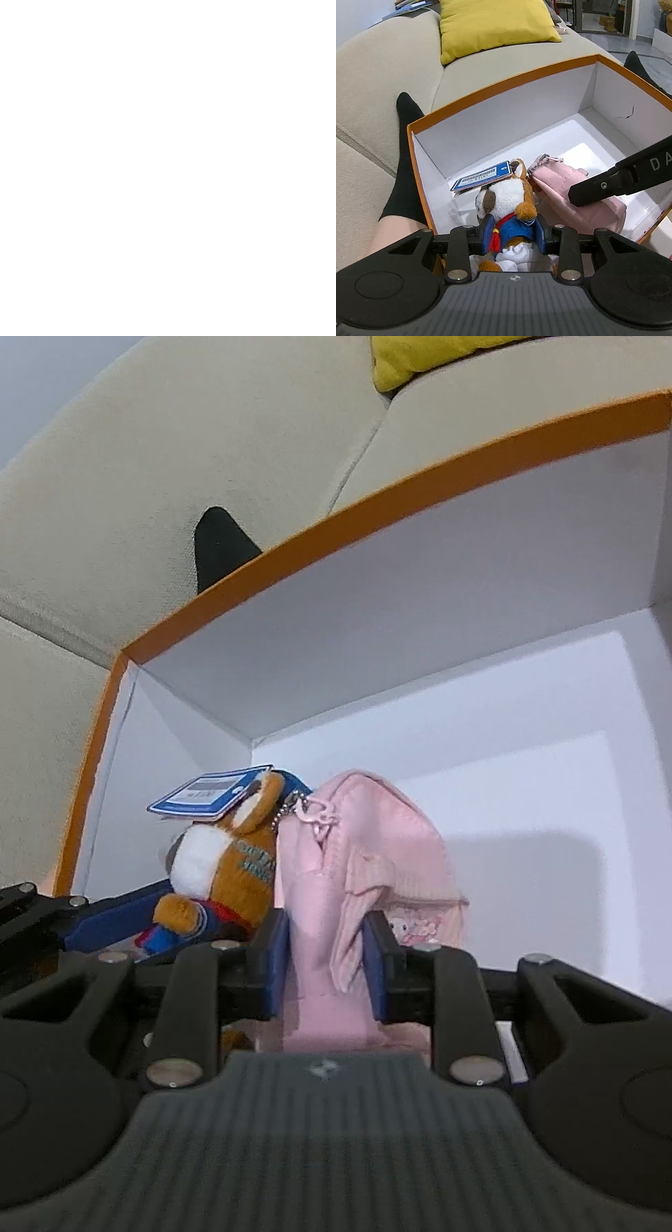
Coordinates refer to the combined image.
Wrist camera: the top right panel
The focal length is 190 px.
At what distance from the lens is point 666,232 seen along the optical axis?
172 millimetres

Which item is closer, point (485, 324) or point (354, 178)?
point (485, 324)

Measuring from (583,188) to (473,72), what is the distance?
0.48 meters

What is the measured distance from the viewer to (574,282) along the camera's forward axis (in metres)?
0.06

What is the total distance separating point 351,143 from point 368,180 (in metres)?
0.06

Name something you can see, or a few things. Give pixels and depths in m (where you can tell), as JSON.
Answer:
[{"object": "plush dog", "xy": [509, 206], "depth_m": 0.130}, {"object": "sofa", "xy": [354, 85]}, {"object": "orange-rimmed box", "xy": [504, 83], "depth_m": 0.199}]

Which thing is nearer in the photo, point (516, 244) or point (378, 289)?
point (378, 289)

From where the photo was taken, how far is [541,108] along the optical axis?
0.25 m

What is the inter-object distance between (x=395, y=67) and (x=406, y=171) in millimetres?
283

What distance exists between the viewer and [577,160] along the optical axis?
0.26 meters

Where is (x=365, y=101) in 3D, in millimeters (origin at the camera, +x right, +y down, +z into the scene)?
(-243, -118, 262)

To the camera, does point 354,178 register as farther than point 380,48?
No

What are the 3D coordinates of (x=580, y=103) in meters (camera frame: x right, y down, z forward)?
(0.120, -0.102, 0.280)

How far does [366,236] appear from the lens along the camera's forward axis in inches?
7.56

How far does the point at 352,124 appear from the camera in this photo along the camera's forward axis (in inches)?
9.04

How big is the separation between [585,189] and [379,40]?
52.9 centimetres

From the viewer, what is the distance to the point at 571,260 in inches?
2.65

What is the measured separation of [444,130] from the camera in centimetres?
21.1
